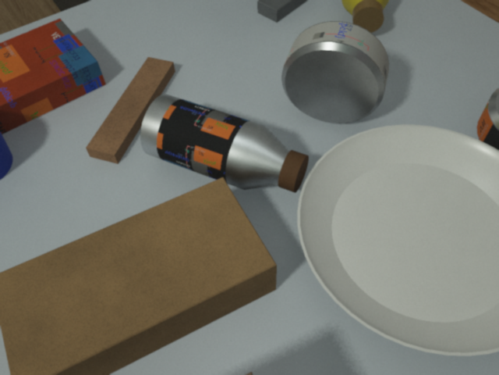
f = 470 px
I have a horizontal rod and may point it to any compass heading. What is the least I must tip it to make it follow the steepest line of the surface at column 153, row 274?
0°.
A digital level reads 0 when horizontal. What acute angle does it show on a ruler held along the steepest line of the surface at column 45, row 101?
90°.
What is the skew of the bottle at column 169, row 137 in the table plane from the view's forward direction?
62°.
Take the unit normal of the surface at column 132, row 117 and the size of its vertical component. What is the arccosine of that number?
1°.
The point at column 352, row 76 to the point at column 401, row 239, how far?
0.131 meters.
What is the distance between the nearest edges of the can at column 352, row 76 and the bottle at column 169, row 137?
0.048 meters.
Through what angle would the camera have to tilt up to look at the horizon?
54°.
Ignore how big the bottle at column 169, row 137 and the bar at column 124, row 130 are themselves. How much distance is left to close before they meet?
0.027 meters.
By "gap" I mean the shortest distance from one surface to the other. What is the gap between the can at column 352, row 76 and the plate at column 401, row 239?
0.016 meters.
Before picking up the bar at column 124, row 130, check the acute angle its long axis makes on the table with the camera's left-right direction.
72°.
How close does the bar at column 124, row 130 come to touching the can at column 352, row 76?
0.118 meters.
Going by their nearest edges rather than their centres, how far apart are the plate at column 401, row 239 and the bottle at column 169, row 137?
0.004 meters.
